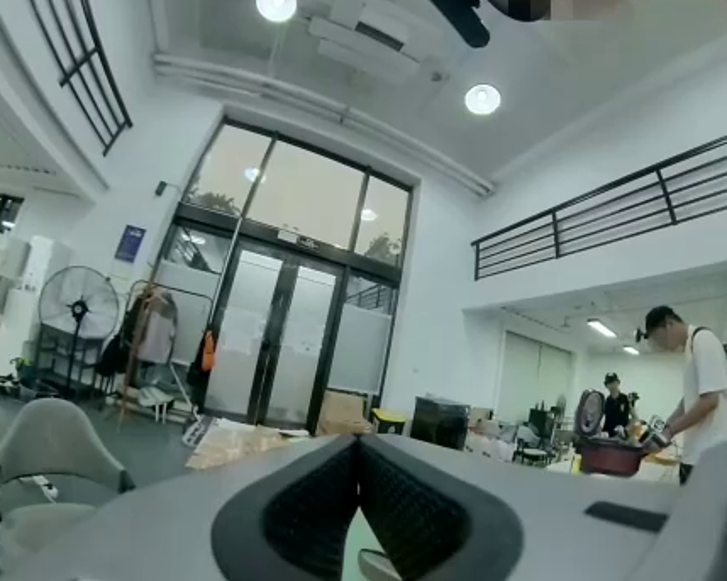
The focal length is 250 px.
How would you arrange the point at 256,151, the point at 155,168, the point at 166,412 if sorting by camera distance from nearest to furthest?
the point at 166,412 < the point at 155,168 < the point at 256,151

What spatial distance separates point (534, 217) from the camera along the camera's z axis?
3.281 metres

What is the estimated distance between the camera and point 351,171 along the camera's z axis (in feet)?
13.386

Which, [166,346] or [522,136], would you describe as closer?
[166,346]

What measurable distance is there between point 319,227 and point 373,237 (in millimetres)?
874

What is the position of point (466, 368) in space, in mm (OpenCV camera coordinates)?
(1672, 1235, 3854)

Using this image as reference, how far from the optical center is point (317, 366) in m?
3.231

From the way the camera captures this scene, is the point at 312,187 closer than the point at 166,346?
No

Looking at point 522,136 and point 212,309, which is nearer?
point 212,309

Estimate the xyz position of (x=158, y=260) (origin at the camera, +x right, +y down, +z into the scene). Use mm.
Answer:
(-2554, -424, 2661)

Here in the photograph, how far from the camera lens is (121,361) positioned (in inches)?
78.83

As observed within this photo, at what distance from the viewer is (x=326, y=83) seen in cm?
362.7

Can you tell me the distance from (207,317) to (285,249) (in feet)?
4.364

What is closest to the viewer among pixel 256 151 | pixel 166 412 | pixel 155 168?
pixel 166 412

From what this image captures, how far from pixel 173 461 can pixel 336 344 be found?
2.335m

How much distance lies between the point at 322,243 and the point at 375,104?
2.692 meters

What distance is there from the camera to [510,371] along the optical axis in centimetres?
431.8

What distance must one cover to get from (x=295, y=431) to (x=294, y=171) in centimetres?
369.4

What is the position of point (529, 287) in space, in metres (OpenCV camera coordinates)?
(2.221, -0.071, 3.120)

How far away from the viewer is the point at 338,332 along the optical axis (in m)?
3.456

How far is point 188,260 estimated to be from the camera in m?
2.858

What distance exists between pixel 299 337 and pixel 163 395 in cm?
176.5

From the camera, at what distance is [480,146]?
4235mm
